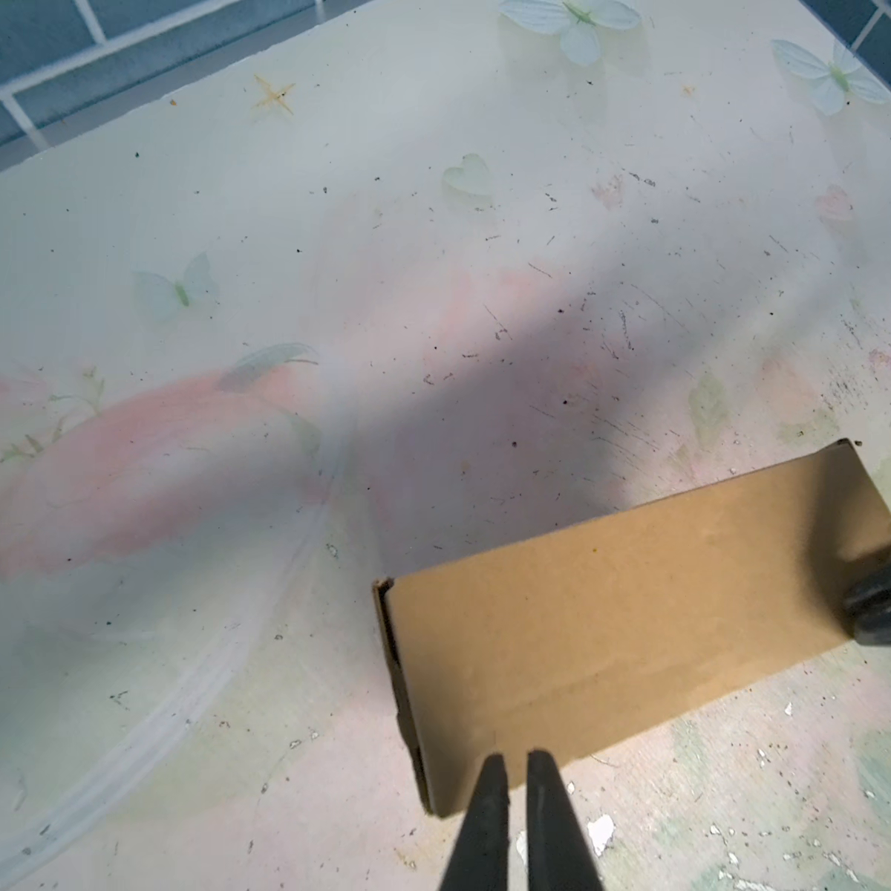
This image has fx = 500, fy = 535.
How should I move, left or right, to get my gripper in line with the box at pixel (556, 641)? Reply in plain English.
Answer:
Right.
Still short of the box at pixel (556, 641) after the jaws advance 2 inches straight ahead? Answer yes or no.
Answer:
no
